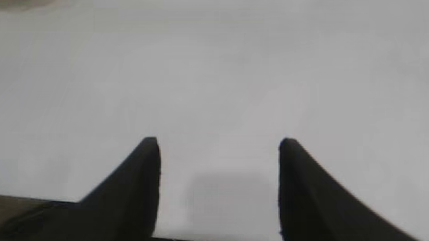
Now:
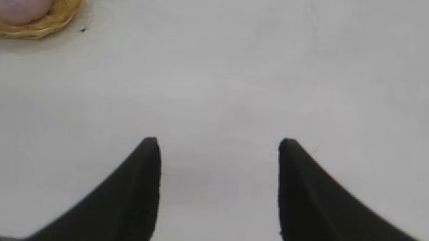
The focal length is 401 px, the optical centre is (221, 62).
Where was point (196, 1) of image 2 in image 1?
out of view
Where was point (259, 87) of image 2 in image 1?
[256, 49]
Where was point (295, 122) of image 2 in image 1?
[289, 89]
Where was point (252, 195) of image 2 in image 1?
[245, 163]
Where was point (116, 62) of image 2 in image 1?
[111, 21]
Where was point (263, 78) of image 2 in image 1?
[261, 37]
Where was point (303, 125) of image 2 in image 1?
[297, 91]
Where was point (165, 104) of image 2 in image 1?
[163, 70]
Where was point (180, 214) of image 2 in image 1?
[181, 182]
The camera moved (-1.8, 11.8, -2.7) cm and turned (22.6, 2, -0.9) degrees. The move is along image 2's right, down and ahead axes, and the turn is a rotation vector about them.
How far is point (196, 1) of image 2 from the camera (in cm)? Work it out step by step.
Match in image 1: out of view, so can't triangulate
Depth ≈ 49.2 cm
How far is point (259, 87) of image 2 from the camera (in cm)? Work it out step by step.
Match in image 1: (256, 49)
Lens distortion: small
With the camera's turn undone = (256, 49) rotated by (-22.6, -2, 0.9) degrees = (243, 214)
Parallax in y = 214 - 87 = 127 px
Pixels from centre = 214 - 62 = 152 px
Depth = (focal length · move down - pixels from centre · move ahead) / parallax = (401 · 11.8 - 152 · (-2.7)) / 127 = (4731.8 - (-410.4)) / 127 = 5142.2 / 127 = 40.5 cm
